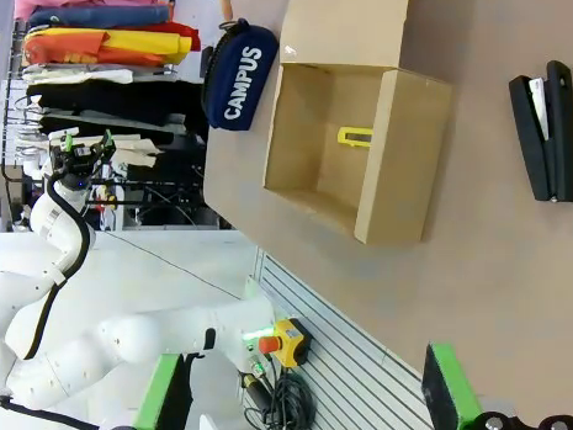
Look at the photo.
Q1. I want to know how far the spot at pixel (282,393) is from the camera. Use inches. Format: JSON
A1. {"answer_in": 39.1}

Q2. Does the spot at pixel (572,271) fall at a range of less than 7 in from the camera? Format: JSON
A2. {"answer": false}

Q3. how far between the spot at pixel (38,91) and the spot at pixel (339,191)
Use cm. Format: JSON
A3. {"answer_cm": 169.4}

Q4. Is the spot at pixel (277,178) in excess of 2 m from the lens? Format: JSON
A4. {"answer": false}

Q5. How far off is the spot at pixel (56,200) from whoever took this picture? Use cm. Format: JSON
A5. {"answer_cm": 95.1}

